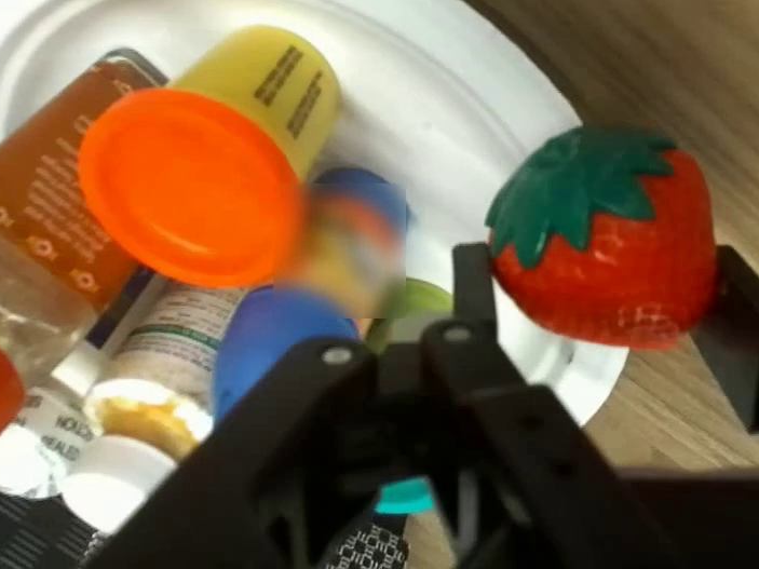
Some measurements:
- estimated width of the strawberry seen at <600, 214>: 4.5 cm.
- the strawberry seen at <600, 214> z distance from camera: 15.3 cm.
